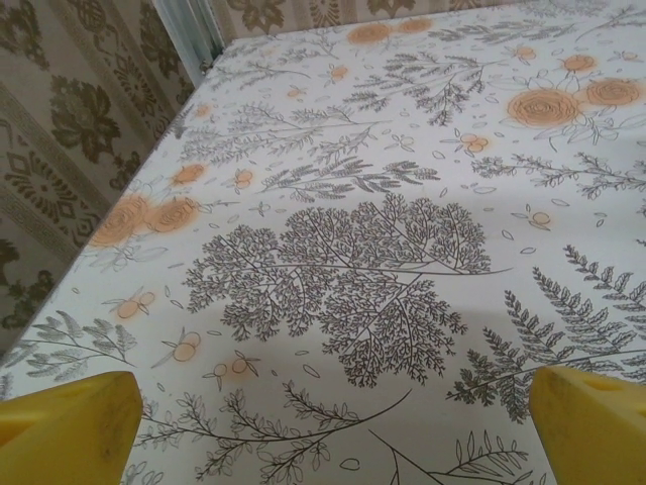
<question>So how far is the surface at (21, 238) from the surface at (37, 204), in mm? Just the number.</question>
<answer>28</answer>
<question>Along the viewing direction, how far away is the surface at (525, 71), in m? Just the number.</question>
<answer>0.271</answer>
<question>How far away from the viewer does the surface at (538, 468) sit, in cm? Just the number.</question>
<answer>12.9</answer>
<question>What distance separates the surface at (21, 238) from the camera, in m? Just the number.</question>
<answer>0.281</answer>
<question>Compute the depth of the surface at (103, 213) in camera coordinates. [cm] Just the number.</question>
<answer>34.9</answer>
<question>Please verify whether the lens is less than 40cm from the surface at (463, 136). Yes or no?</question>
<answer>Yes</answer>
